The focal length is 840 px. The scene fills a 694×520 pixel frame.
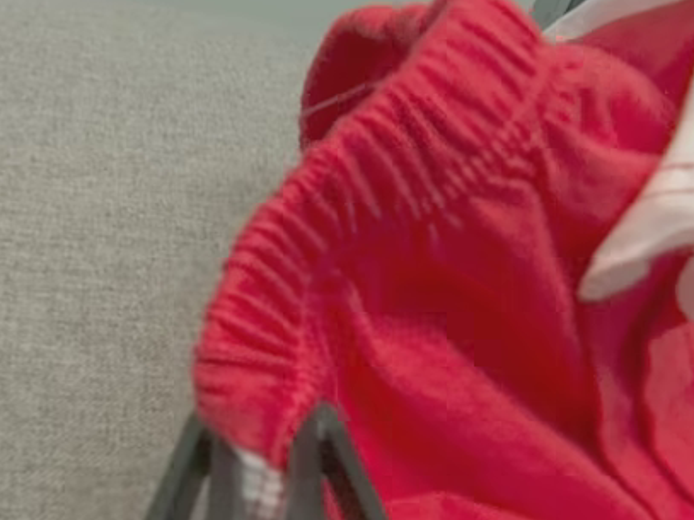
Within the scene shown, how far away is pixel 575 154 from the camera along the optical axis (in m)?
0.119

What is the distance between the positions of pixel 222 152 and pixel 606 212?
13.3 cm

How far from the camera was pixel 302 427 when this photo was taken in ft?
0.311

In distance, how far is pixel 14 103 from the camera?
0.231 meters

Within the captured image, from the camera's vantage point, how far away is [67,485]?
5.26 inches

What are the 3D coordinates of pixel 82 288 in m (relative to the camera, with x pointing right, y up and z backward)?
(-0.055, -0.006, -0.172)

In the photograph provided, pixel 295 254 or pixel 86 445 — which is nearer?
pixel 295 254

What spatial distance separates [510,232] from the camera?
0.119m

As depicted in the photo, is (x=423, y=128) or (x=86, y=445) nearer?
(x=423, y=128)

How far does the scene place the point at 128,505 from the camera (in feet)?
0.438

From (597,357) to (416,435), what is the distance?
0.032 metres

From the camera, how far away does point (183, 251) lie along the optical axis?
0.191 metres

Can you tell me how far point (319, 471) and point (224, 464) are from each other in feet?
0.034

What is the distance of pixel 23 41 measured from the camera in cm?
26.9

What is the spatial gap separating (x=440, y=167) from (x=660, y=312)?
4.8 centimetres

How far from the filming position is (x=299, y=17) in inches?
24.93

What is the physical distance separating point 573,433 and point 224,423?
0.065 metres

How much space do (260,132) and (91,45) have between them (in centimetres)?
7.5

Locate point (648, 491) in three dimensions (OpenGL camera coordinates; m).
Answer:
(0.048, -0.037, -0.132)

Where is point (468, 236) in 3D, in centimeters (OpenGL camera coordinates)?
(1.6, 0.3, -11.8)
